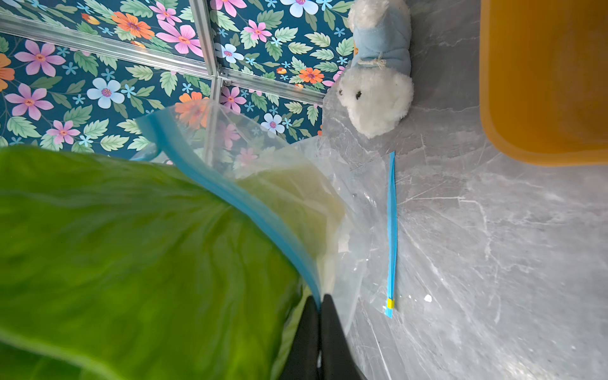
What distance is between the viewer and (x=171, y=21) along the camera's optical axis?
21.64 inches

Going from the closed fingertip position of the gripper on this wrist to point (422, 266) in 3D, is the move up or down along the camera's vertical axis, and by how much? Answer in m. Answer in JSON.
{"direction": "down", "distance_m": 0.061}

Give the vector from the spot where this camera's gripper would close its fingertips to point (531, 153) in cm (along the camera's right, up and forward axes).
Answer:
(15.1, 7.1, 5.3)

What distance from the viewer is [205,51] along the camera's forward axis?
24.16 inches

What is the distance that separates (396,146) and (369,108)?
0.093m

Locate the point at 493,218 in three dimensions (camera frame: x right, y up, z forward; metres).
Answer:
(0.195, -0.034, 0.231)

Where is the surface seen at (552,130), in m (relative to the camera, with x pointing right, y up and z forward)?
(0.200, 0.042, 0.177)

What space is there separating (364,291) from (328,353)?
42.4 centimetres

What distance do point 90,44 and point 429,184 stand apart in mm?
970

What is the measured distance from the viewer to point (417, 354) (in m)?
0.308

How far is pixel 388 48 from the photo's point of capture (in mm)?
324

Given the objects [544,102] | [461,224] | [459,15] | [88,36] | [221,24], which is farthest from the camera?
[88,36]

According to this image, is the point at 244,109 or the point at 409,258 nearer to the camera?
the point at 409,258

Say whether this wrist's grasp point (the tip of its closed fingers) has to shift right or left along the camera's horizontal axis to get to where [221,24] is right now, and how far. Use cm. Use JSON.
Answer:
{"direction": "left", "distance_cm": 24.5}

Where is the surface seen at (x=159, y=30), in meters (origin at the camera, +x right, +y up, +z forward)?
(-0.426, 0.397, 0.583)

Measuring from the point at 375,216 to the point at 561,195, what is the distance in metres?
0.272

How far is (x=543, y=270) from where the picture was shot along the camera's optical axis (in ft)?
0.621

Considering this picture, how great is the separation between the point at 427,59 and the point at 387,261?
0.322 m

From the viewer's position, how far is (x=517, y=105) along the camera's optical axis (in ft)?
0.586

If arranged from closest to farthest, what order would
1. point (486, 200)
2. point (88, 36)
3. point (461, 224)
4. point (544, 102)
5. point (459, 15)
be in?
point (544, 102)
point (486, 200)
point (461, 224)
point (459, 15)
point (88, 36)

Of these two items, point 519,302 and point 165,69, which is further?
point 165,69

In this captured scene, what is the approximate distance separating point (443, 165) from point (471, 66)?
0.119m

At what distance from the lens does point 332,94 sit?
0.717 meters

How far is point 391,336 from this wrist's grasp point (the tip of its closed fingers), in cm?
35.0

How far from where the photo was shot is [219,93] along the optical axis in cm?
73.0

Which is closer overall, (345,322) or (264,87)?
(345,322)

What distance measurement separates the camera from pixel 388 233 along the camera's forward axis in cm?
39.0
